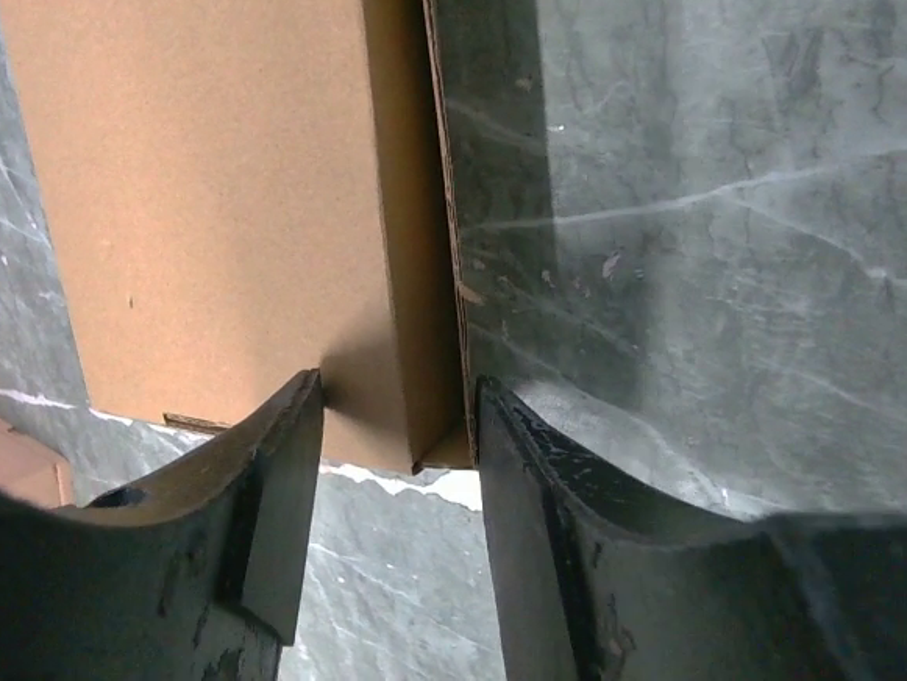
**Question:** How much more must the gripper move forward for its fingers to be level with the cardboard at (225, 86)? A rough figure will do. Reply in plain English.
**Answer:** The along-axis distance from the fingertips to the cardboard at (225, 86) works out to 5 centimetres.

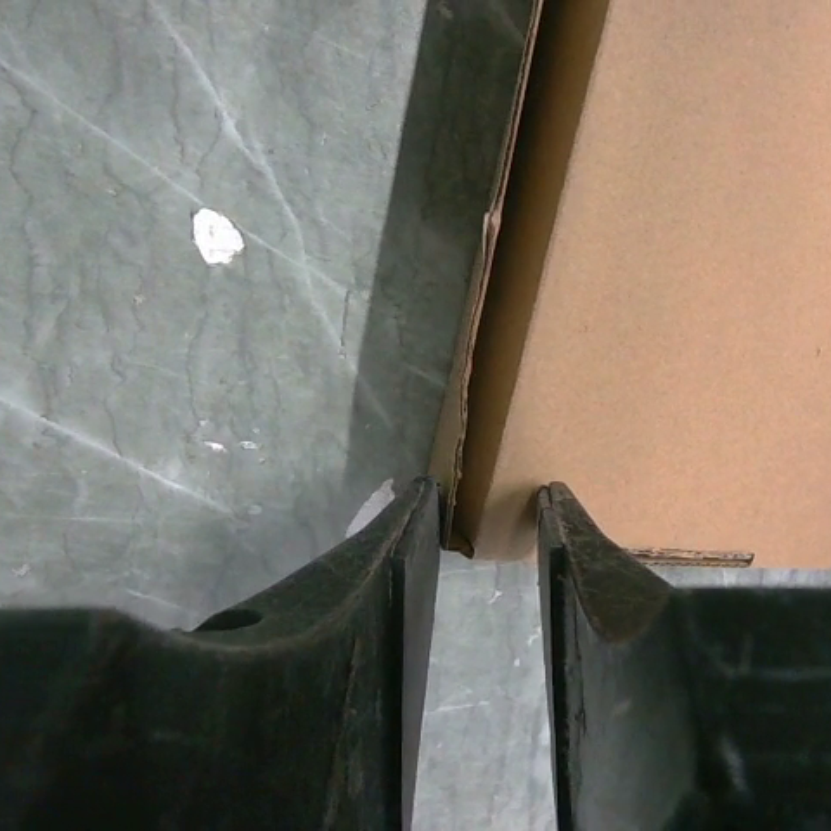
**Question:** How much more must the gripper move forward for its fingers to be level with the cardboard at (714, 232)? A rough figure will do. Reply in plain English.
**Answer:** The along-axis distance from the fingertips to the cardboard at (714, 232) works out to 6 centimetres.

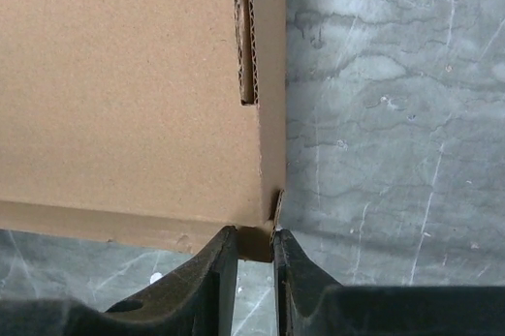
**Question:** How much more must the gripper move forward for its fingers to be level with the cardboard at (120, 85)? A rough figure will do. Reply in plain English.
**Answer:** The along-axis distance from the fingertips to the cardboard at (120, 85) works out to 3 centimetres.

